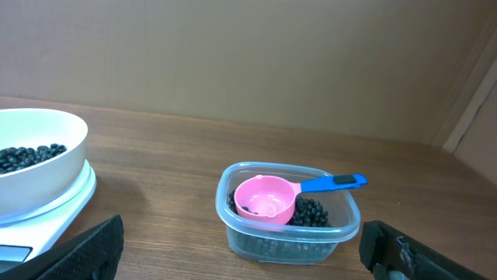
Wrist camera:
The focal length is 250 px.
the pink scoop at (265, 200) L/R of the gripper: right
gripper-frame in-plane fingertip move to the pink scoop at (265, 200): 0.023 m to the right, 0.130 m down
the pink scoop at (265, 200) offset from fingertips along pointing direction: 0.185 m
